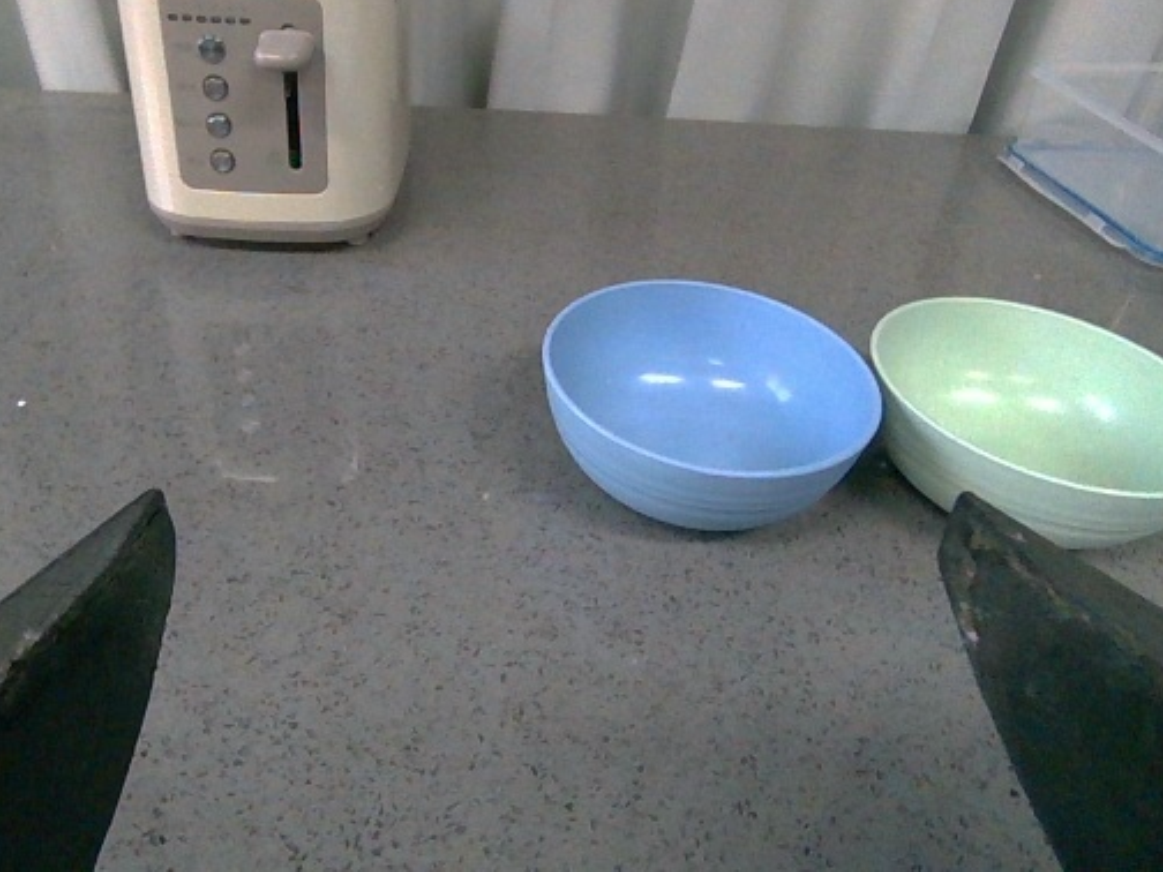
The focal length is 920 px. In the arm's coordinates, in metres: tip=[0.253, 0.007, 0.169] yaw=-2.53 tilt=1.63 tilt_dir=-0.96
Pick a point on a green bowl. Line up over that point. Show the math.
Green bowl: pixel (1039, 416)
Going straight down, the gripper lands: below the image
Gap right in the image ≈ 0.258 m
Gap up in the image ≈ 0.269 m
Image right, in the arm's axes = (cos(yaw), sin(yaw)) = (cos(-2.53), sin(-2.53)) = (-0.819, -0.574)
Image up, in the arm's axes = (-sin(yaw), cos(yaw)) = (0.574, -0.819)
Move = gap right * image right + gap up * image up = 0.258 * (-0.819, -0.574) + 0.269 * (0.574, -0.819) = (-0.057, -0.368) m
Goal = tip + move = (0.253, 0.007) + (-0.057, -0.368) = (0.196, -0.361) m
Distance to move = sqrt((-0.057)^2 + (-0.368)^2) = 0.372 m
Lined up before the move (within 0.02 m)? 0.372 >= 0.02, so no
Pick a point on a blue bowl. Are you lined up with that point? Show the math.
Blue bowl: pixel (711, 400)
Going straight down, the gripper lands: below the image
Gap right in the image ≈ 0.109 m
Gap up in the image ≈ 0.274 m
Image right, in the arm's axes = (cos(yaw), sin(yaw)) = (cos(-2.53), sin(-2.53)) = (-0.819, -0.574)
Image up, in the arm's axes = (-sin(yaw), cos(yaw)) = (0.574, -0.819)
Move = gap right * image right + gap up * image up = 0.109 * (-0.819, -0.574) + 0.274 * (0.574, -0.819) = (0.068, -0.287) m
Goal = tip + move = (0.253, 0.007) + (0.068, -0.287) = (0.321, -0.280) m
Distance to move = sqrt(0.068^2 + (-0.287)^2) = 0.295 m
Lined up (within 0.02 m)? 0.295 >= 0.02, so no
